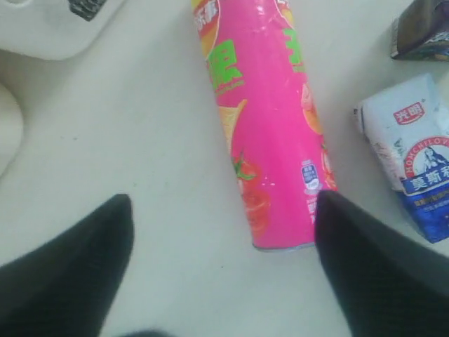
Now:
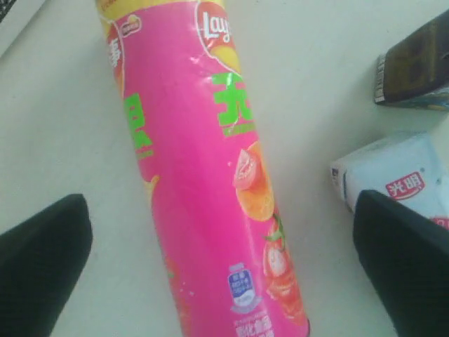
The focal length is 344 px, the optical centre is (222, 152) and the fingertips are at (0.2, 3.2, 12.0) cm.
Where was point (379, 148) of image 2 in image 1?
[390, 87]
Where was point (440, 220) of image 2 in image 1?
[436, 138]
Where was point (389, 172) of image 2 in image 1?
[396, 103]
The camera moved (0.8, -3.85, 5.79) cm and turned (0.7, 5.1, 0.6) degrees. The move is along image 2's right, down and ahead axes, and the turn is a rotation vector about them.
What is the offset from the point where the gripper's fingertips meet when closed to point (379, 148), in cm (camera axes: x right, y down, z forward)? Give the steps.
In image 1: (390, 87)
Lens distortion: small
With the camera's turn undone = (390, 87) rotated by (-0.7, -5.1, -0.6) degrees = (353, 92)
Shift in y = 92 − 148 = -56 px
Pixels from centre = 92 − 152 = -60 px
Depth = (focal length × move down − pixels from centre × move ahead) ÷ shift = (344 × (-3.85) − (-60) × 5.79) ÷ (-56) = (-1324.4 − (-347.4)) ÷ (-56) = -977 ÷ (-56) = 17.4 cm
Right of the camera = (x − centre x) × depth ÷ focal length = (379 − 222) × 17.4 ÷ 344 = 7.9 cm
Down from the camera = (y − centre y) × depth ÷ focal length = (148 − 152) × 17.4 ÷ 344 = -0.2 cm
Offset = (right, down, depth) − fingertips = (7.9, -0.2, 17.4) − (0.2, 3.2, 12.0) = (7.7, -3.4, 5.4) cm
Would the fingertips close on that exact spot? no
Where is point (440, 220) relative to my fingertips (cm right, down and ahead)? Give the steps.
In image 1: (436, 138)
Lens distortion: small
With the camera's turn undone = (436, 138) rotated by (-0.7, -5.1, -0.6) degrees = (395, 141)
Shift in y = 141 − 220 = -79 px
Pixels from centre = 141 − 152 = -11 px
Depth = (focal length × move down − pixels from centre × move ahead) ÷ shift = (344 × (-3.85) − (-11) × 5.79) ÷ (-79) = (-1324.4 − (-63.69)) ÷ (-79) = -1260.71 ÷ (-79) = 16.0 cm
Right of the camera ≈ 10.0 cm
Down from the camera ≈ 3.1 cm
Offset = (right, down, depth) − fingertips = (10.0, 3.1, 16.0) − (0.2, 3.2, 12.0) = (9.8, -0.1, 4.0) cm
Would the fingertips close on that exact spot? no
